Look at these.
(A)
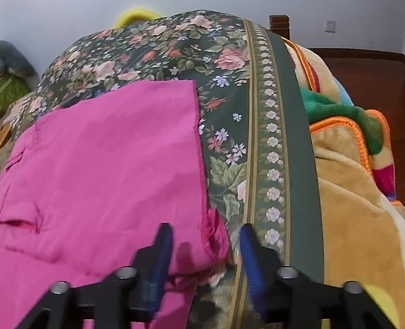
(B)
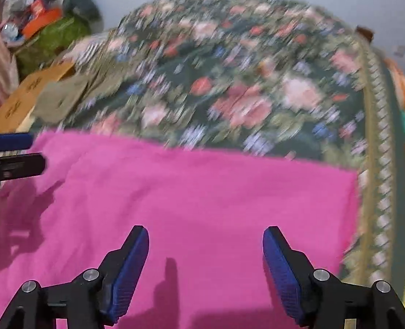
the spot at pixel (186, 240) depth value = 0.161 m
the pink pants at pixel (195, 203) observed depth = 0.176 m
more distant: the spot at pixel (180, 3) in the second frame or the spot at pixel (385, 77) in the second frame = The spot at pixel (180, 3) in the second frame
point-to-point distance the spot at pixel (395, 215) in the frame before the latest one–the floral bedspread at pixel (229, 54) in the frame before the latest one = 0.317 m
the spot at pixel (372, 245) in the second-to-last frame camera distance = 0.138 m
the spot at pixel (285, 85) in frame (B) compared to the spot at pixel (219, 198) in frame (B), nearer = The spot at pixel (219, 198) in frame (B)
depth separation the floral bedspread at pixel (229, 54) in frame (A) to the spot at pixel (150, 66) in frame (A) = 0.066 m
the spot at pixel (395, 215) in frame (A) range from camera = 0.145 m
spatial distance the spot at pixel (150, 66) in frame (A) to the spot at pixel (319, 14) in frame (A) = 1.433 m
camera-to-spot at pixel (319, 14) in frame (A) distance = 1.126 m
